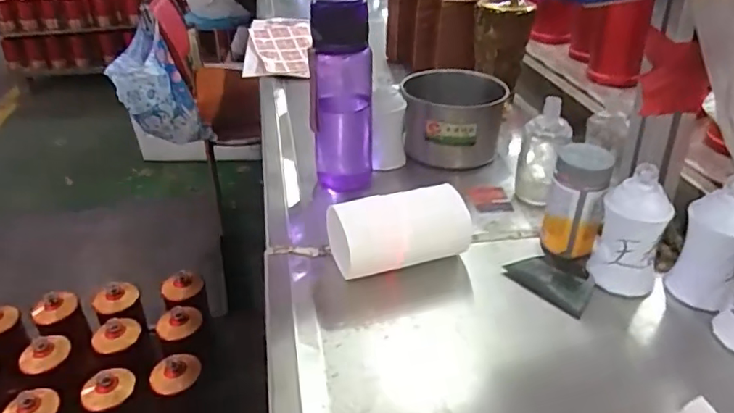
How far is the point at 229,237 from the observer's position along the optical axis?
205.1 cm

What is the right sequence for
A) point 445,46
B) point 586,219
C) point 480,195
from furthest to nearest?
point 445,46, point 480,195, point 586,219

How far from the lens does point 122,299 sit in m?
1.17

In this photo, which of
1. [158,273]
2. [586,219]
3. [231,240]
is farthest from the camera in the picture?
[231,240]

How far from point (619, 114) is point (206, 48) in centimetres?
240.3

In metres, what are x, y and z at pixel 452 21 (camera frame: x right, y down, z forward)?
(0.148, -0.322, 0.989)

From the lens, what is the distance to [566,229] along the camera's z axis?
0.59 m

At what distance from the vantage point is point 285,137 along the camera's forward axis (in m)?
1.49

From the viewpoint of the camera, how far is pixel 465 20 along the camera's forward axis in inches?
38.73

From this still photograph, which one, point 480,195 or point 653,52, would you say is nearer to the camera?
point 653,52

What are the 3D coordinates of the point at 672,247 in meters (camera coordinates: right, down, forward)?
(0.308, 0.040, 0.602)

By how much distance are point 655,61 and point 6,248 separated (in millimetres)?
1688

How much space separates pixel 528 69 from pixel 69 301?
0.99 metres

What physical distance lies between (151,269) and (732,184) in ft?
4.61

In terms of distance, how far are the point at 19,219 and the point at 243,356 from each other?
1010 mm

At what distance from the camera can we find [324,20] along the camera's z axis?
626 mm

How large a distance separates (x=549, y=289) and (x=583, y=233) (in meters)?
0.07

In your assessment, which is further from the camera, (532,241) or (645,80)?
(532,241)

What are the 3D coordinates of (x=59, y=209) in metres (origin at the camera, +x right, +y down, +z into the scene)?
(-0.971, 0.007, 1.793)

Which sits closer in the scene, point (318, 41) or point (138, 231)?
point (318, 41)

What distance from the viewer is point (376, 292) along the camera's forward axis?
0.57 metres

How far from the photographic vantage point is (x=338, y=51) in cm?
62.6

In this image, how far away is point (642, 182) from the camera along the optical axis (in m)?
0.52
